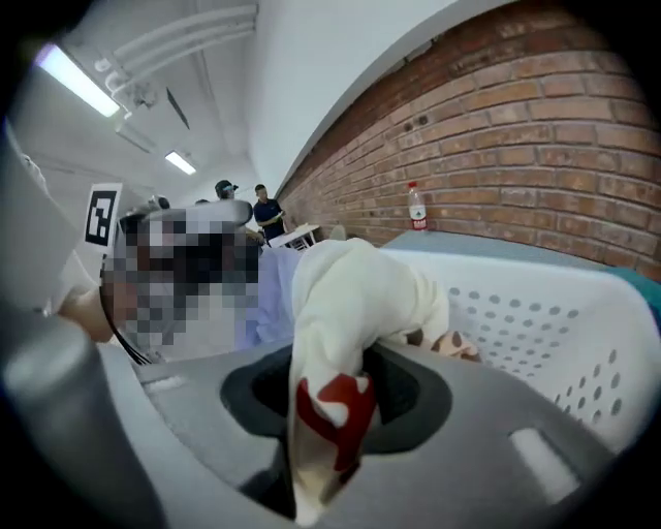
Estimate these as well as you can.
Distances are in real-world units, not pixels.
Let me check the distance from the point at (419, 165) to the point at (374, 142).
Approximately 27 cm.
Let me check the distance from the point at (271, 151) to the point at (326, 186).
Approximately 105 cm.
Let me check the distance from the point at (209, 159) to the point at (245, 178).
Approximately 108 cm.
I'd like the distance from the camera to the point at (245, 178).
354 cm, roughly.
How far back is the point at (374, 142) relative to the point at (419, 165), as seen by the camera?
by 11 cm
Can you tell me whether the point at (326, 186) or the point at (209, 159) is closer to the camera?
Should be the point at (326, 186).
